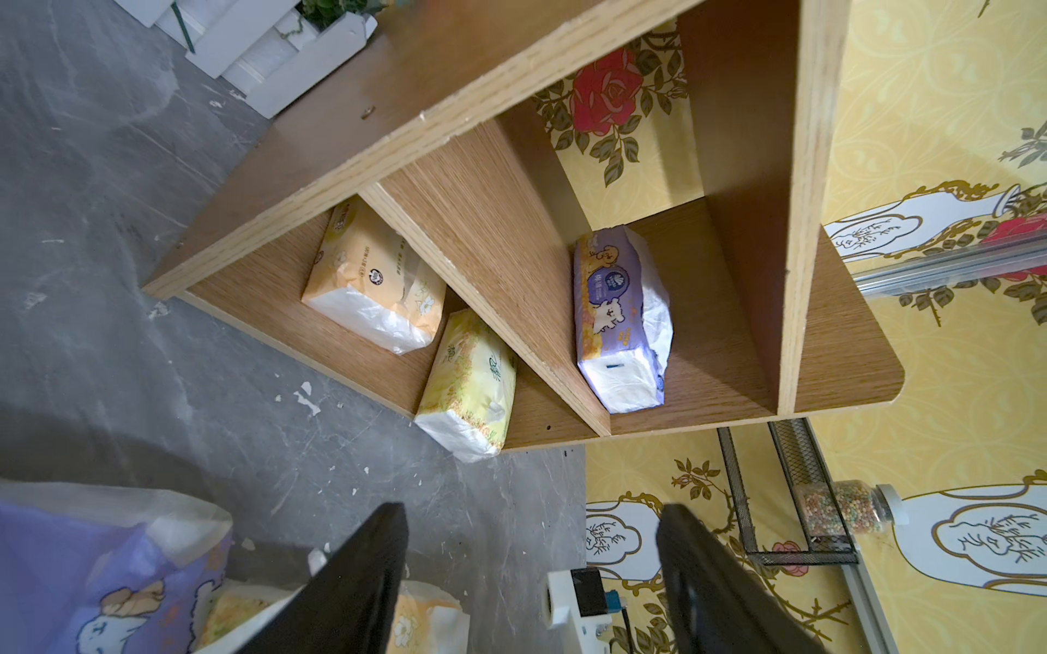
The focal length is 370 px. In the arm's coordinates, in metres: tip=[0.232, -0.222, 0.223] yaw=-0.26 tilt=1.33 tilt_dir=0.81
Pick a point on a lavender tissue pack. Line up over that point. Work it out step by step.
Lavender tissue pack: at (623, 325)
Where the gripper would land: (177, 538)
Gap right in the picture: about 0.160 m
Gap up in the picture: about 0.137 m
Picture right, in the arm's axes = (cos(yaw), sin(yaw)) = (cos(-0.26), sin(-0.26)) = (0.966, -0.257)
Picture up, in the arm's axes = (-sin(yaw), cos(yaw)) = (0.257, 0.966)
Move = gap right * picture right + gap up * picture up = 0.160 * (0.966, -0.257) + 0.137 * (0.257, 0.966) = (0.190, 0.091) m
Goal = tip + move = (0.232, -0.222) + (0.190, 0.091) = (0.422, -0.131) m
Length of the move = sqrt(0.190^2 + 0.091^2) = 0.211 m
Lined up before moving (within 0.02 m)? 0.211 >= 0.02, so no
